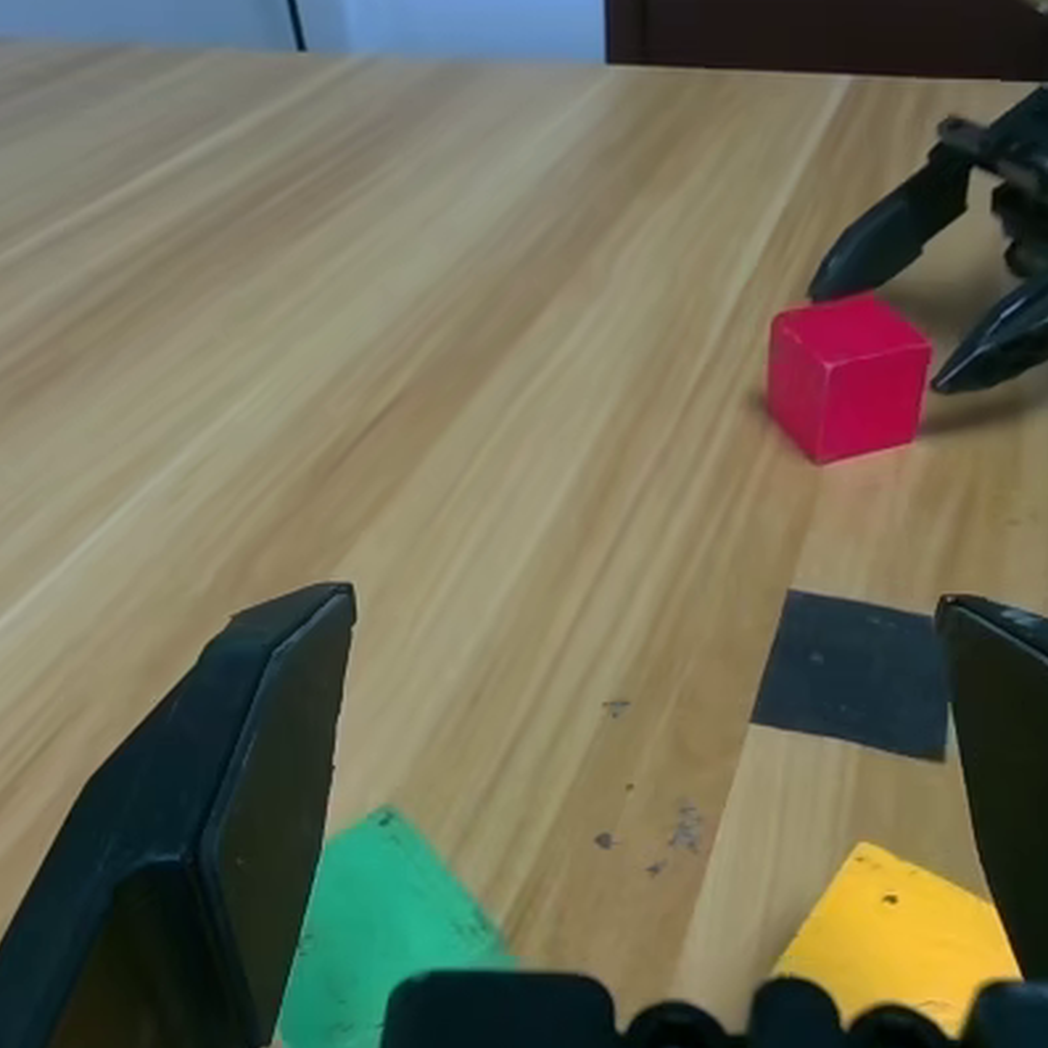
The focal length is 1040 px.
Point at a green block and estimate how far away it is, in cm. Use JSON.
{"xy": [386, 919], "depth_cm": 18.8}
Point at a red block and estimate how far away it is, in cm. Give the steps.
Location: (851, 365)
Edges: (766, 393), (927, 363)
Size in the image = √((927 − 766)² + (393 − 363)²) = 164 px
True size ≈ 5.7 cm
Depth = focal length × true size / size in the image = 1040 × 5.7 / 164 = 36.1 cm
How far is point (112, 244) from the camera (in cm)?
55.9
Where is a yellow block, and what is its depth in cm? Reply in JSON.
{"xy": [890, 933], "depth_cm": 18.2}
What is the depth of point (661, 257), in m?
0.503
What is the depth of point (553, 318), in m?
0.460
